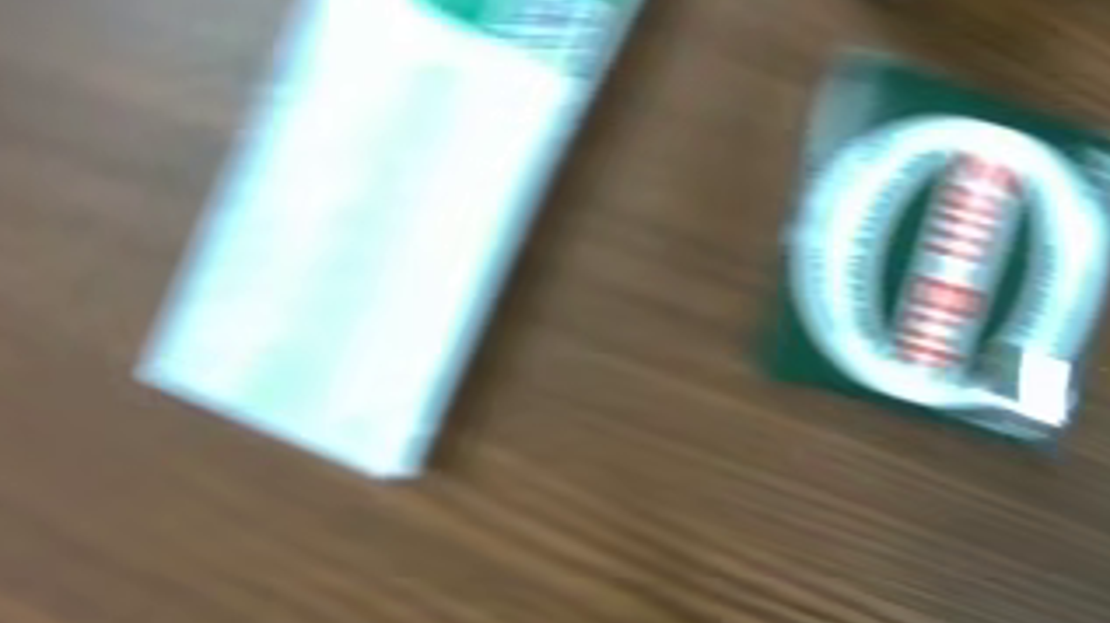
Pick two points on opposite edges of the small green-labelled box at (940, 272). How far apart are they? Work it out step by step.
Real size ~ 6.2 cm
Opposite edges: (897, 405), (998, 100)
Size in pixels = sqrt((998 - 897)**2 + (405 - 100)**2) = 321 px
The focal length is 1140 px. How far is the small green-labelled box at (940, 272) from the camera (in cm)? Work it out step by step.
Distance = focal length * real size / size in pixels = 1140 * 6.2 / 321 = 22.0 cm
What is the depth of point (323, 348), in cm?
21.6
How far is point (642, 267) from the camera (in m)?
0.242
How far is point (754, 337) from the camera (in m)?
0.245
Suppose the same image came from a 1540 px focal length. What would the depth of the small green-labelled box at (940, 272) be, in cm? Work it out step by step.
Distance = focal length * real size / size in pixels = 1540 * 6.2 / 321 = 29.7 cm
